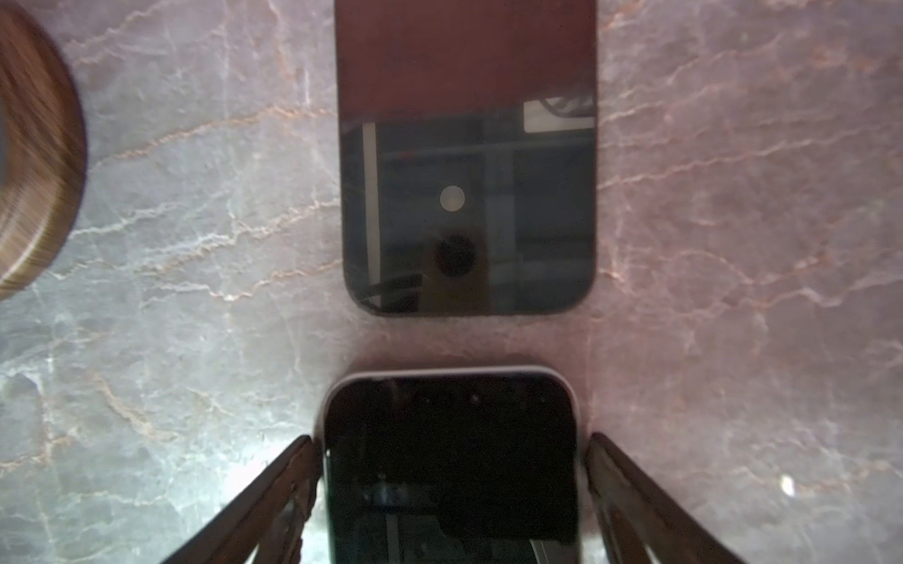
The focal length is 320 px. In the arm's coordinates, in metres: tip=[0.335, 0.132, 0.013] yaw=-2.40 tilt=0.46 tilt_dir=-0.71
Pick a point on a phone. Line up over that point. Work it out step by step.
Phone: pixel (452, 464)
Spot straight below the gripper: (442, 454)
Offset right in the image ≈ 0.003 m
Offset up in the image ≈ 0.002 m
Image right, in the arm's axes = (cos(yaw), sin(yaw)) = (cos(-2.40), sin(-2.40)) = (-0.737, -0.675)
Image up, in the arm's axes = (-sin(yaw), cos(yaw)) = (0.675, -0.737)
Move = offset right · image right + offset up · image up = 0.003 · (-0.737, -0.675) + 0.002 · (0.675, -0.737) = (-0.001, -0.003) m
New position = tip + move = (0.335, 0.132) + (-0.001, -0.003) = (0.334, 0.129) m
Length of the move = √((-0.001)² + (-0.003)²) = 0.003 m
Lined up to begin with (within 0.02 m)? 0.003 < 0.02, so yes
